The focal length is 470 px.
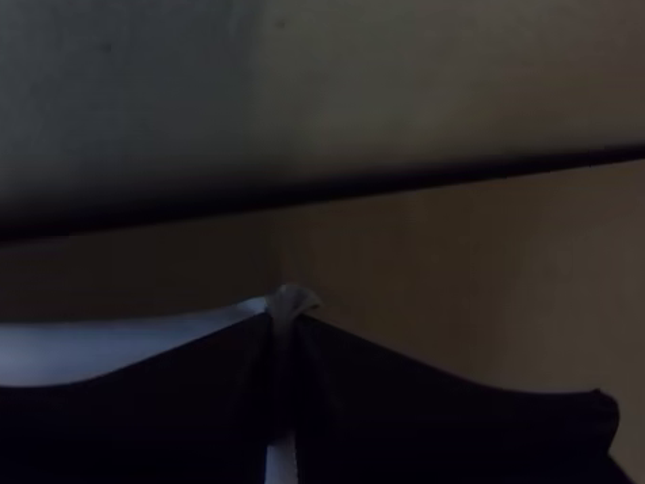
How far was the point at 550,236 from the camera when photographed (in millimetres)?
194

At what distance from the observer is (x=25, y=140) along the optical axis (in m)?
0.151

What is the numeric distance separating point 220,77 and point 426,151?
9.8 cm

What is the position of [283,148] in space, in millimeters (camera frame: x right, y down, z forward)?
(-15, -38, 185)

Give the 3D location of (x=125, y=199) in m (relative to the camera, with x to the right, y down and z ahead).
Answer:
(-0.092, -0.019, 0.203)

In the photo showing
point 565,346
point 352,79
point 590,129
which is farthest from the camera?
point 590,129

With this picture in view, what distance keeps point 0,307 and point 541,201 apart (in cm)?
26.0

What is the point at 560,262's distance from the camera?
0.190 meters

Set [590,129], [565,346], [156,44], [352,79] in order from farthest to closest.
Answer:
[590,129]
[565,346]
[352,79]
[156,44]

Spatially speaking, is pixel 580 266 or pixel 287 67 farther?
pixel 580 266

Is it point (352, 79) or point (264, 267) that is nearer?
point (352, 79)

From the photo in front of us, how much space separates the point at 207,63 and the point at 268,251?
8.5cm

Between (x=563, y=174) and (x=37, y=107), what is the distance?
229mm

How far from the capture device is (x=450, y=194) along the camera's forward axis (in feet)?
0.662

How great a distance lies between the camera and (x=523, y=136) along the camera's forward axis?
19.8 cm

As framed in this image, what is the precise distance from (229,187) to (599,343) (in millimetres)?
182

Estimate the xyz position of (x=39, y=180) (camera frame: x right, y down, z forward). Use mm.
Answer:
(-124, -25, 178)

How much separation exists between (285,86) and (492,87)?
0.261 feet

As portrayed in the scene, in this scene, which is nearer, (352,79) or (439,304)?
(352,79)

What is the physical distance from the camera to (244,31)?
12.5 centimetres

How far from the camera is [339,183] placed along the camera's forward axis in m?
0.215

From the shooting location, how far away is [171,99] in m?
0.147

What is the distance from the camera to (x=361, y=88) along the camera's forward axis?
0.157 meters
